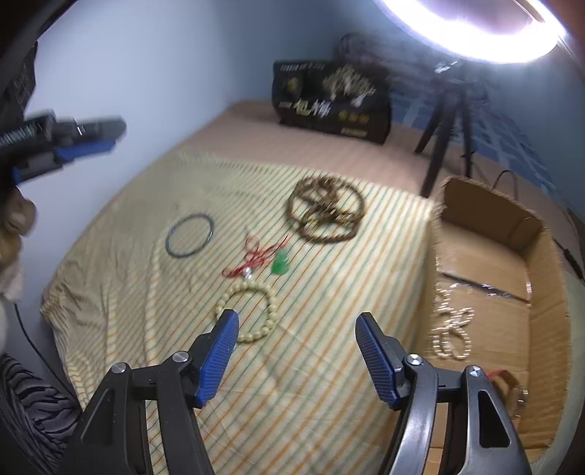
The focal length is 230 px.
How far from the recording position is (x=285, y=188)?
0.293 meters

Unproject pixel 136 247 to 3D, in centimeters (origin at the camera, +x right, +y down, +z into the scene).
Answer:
(-22.9, -1.0, 26.7)

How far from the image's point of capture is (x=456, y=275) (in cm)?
18.3

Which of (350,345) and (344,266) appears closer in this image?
(350,345)

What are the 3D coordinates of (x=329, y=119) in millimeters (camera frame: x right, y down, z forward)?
(65, -251, 363)

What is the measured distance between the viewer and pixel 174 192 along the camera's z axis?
12.76 inches

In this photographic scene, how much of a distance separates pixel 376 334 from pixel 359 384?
9.2 centimetres

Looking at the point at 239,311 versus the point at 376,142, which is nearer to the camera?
the point at 239,311

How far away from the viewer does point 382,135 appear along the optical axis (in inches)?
13.32

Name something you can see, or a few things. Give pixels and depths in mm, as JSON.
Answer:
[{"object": "striped cloth", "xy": [146, 278], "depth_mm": 235}]

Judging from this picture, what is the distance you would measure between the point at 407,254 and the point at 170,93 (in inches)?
23.22

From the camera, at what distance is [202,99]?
1.495ft

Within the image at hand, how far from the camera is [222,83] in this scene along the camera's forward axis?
47.4 centimetres

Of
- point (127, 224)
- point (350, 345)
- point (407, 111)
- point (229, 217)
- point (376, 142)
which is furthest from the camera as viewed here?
point (407, 111)

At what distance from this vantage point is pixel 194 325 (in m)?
0.196

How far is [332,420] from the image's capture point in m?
0.136

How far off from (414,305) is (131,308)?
1.010ft

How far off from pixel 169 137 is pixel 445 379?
0.629 m
